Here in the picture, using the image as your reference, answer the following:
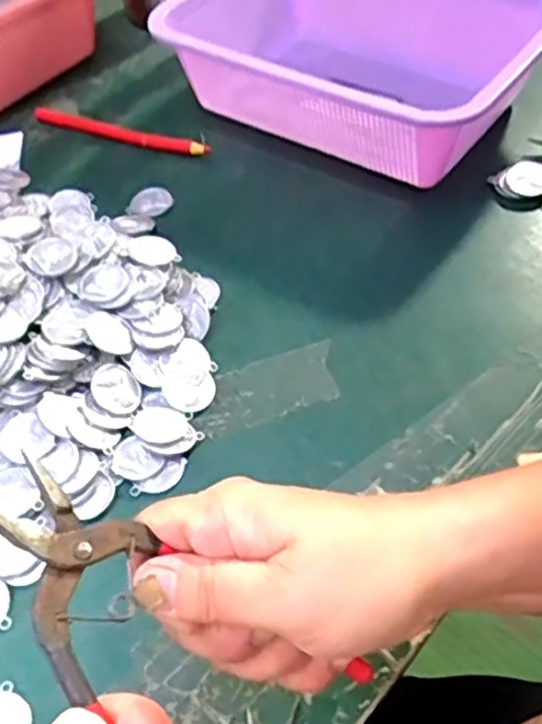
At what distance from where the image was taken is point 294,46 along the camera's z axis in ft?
2.061

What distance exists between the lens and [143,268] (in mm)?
430

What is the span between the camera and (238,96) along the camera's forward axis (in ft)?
1.716

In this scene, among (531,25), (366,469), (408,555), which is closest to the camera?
(408,555)

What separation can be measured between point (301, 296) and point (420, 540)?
0.251m

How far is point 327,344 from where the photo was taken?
0.417 m

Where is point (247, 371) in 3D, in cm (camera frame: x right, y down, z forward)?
(-1.4, 0.6, 41.1)

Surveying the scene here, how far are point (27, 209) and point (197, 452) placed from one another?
0.248 m

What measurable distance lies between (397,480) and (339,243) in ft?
0.613

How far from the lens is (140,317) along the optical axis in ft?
1.354

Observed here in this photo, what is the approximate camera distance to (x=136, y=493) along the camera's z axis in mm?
366

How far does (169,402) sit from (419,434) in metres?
0.140

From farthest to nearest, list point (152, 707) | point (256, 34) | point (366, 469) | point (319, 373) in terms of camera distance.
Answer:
1. point (256, 34)
2. point (319, 373)
3. point (366, 469)
4. point (152, 707)

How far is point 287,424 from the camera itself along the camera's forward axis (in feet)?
1.271

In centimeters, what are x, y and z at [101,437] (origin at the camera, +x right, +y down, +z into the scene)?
(-9.2, 4.2, 38.0)

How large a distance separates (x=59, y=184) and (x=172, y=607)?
402 millimetres

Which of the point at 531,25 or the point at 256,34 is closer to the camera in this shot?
the point at 531,25

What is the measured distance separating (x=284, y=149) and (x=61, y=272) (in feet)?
0.666

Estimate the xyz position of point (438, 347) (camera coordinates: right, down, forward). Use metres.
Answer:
(0.098, -0.008, 0.411)

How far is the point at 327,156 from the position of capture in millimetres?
521

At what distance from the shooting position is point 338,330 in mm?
425

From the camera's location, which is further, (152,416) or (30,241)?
(30,241)
